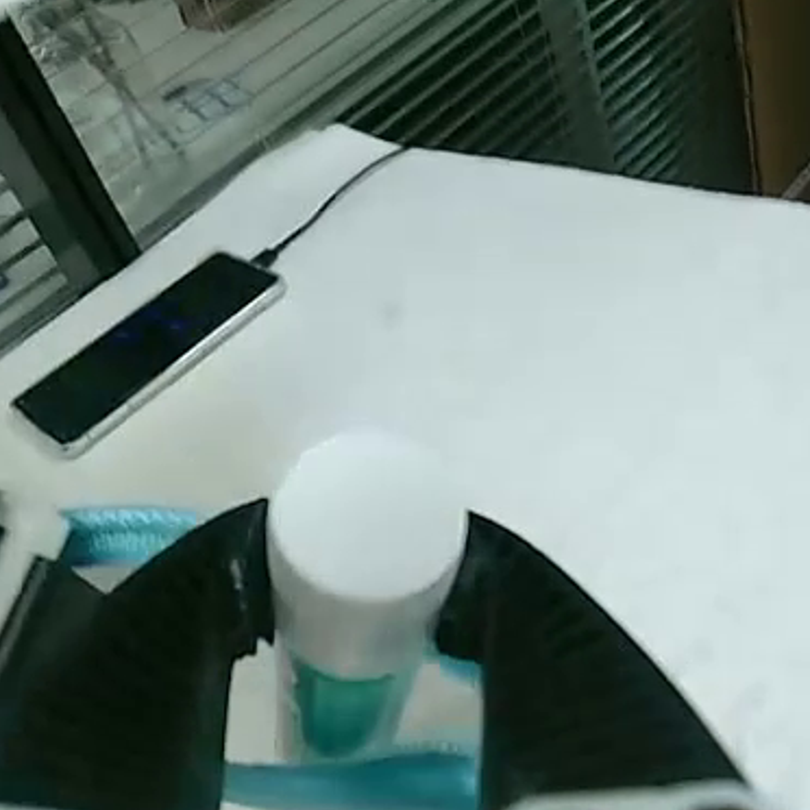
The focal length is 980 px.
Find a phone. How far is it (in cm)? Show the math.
Position in the image: (149, 353)
Edges: (37, 433), (262, 268)
Apparent span = sqrt((262 - 37)^2 + (433 - 268)^2) = 279 px
Actual span: about 16.0 cm
Depth = focal length * actual span / apparent span = 980 * 16.0 / 279 = 56.2 cm
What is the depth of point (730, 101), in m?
1.092
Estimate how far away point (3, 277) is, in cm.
65.6
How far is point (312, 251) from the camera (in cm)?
60.6
